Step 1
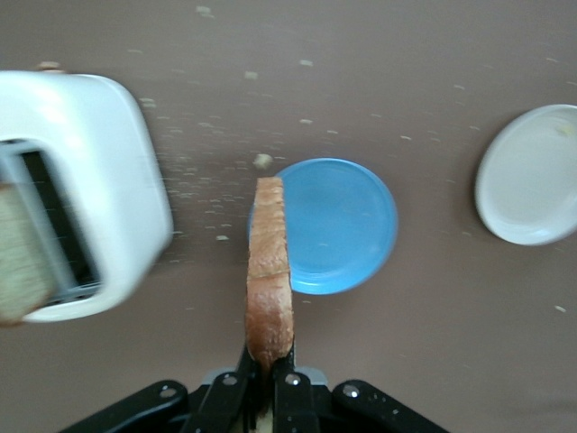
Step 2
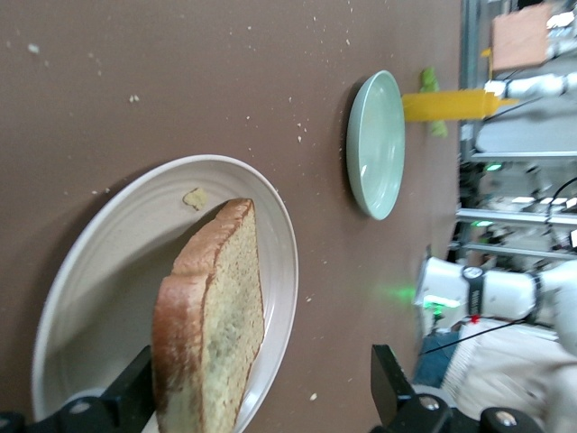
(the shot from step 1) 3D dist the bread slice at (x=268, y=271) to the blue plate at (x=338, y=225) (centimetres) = 37
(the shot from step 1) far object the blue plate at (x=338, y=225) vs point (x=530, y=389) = point (x=530, y=389)
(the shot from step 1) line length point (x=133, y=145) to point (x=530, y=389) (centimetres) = 79
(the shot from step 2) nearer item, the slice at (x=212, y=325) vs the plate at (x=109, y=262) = slice
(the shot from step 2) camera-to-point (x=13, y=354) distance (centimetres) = 15
